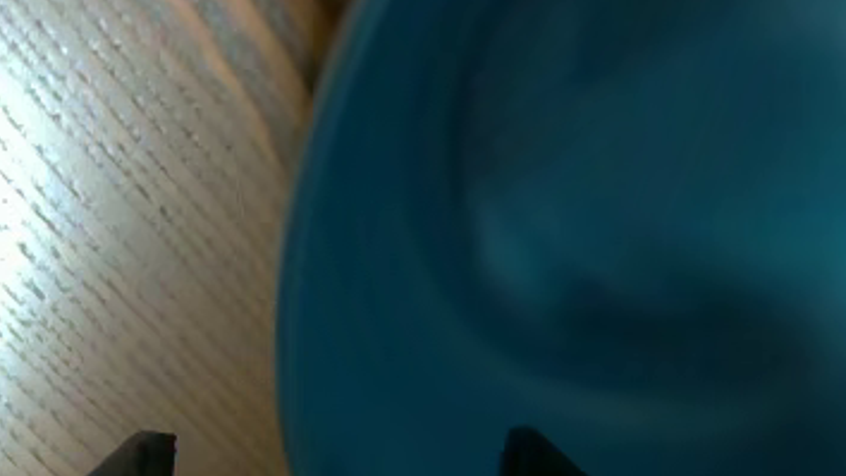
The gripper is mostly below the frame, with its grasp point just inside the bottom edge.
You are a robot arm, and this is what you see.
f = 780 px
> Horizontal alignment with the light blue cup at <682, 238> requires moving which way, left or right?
right
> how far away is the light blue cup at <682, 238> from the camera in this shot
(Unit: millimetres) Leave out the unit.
153
